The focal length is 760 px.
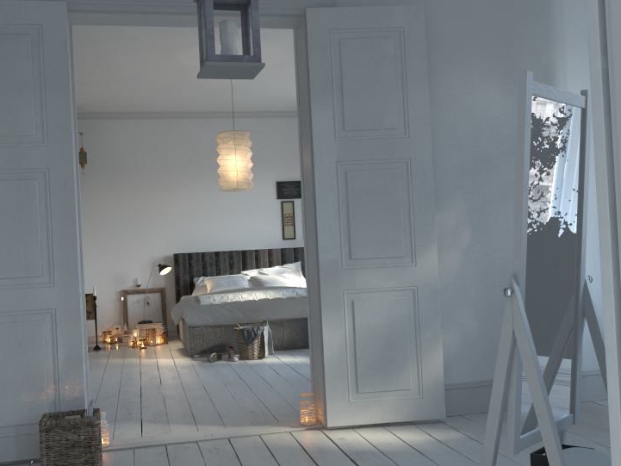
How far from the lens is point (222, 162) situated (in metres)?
6.92

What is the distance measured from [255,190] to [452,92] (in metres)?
5.60

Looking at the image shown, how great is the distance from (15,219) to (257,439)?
170 cm

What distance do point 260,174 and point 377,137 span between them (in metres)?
5.74

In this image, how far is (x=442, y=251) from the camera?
14.6ft

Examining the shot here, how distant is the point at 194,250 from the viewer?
9.69 m

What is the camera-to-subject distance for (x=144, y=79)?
780cm

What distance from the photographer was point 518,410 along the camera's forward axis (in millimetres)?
2278

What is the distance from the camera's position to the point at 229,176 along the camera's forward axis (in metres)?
6.91

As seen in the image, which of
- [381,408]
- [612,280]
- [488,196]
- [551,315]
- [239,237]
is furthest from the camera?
[239,237]

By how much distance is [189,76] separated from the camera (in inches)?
305

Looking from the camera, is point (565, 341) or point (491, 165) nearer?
point (565, 341)

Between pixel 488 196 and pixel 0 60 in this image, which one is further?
pixel 488 196

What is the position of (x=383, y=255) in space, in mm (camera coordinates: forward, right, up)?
(4249, 408, -125)

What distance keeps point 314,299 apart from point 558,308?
206 centimetres

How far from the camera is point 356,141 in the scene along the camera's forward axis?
4.26m

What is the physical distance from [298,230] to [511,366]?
25.5 feet

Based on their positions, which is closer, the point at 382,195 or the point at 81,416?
the point at 81,416

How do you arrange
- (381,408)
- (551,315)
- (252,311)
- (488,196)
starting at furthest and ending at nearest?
(252,311) → (488,196) → (381,408) → (551,315)

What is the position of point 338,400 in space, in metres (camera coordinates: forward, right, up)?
(4.21, 0.15, -0.93)

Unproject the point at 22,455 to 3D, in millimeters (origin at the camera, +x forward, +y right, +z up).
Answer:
(3846, -1445, -1117)

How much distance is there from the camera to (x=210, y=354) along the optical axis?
7.73 m

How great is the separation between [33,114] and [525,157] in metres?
2.67
